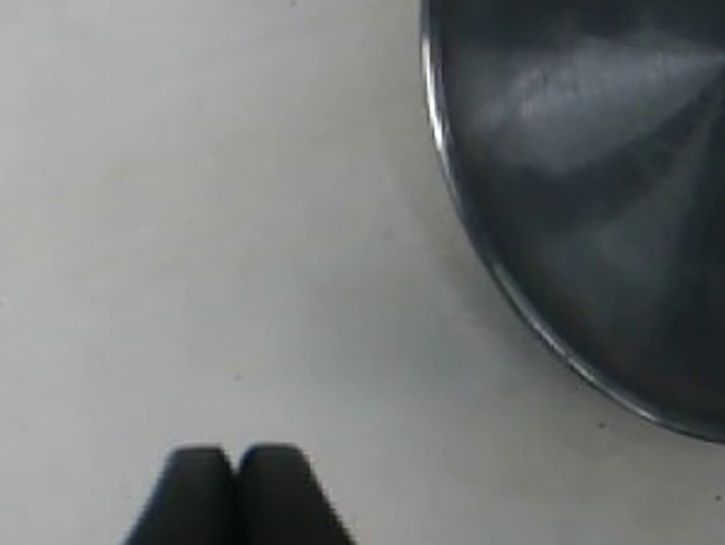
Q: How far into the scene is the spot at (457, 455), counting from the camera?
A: approx. 296 mm
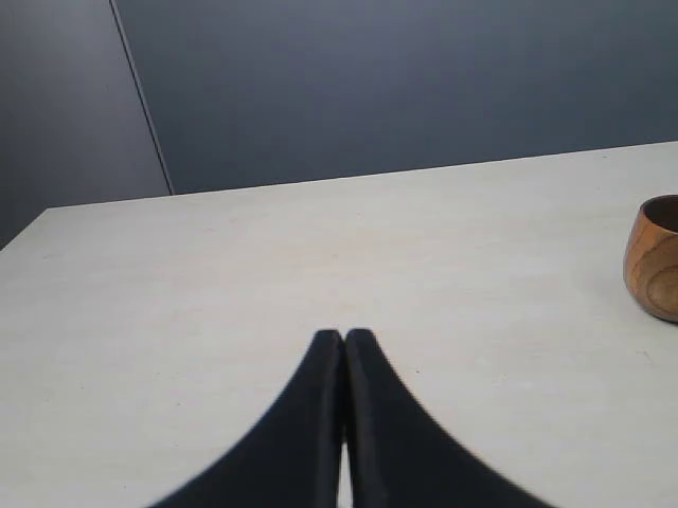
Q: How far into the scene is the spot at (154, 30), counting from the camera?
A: approx. 858 mm
